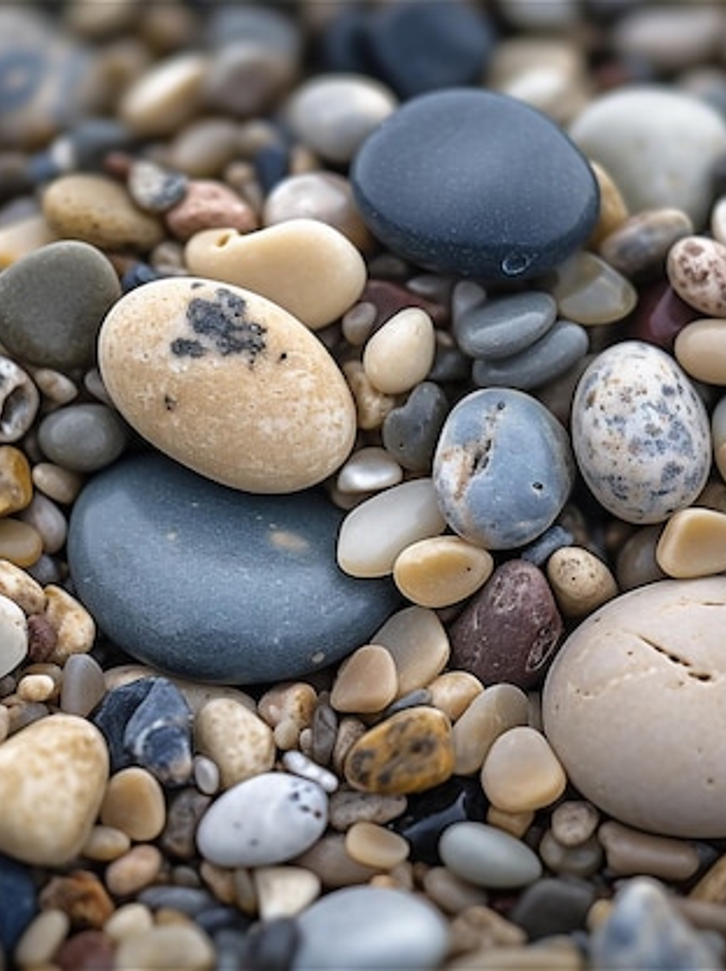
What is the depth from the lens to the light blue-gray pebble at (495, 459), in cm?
43.4
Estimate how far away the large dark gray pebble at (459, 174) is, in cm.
44.9
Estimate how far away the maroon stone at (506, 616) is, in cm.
43.6
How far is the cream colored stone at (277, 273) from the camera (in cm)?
44.8
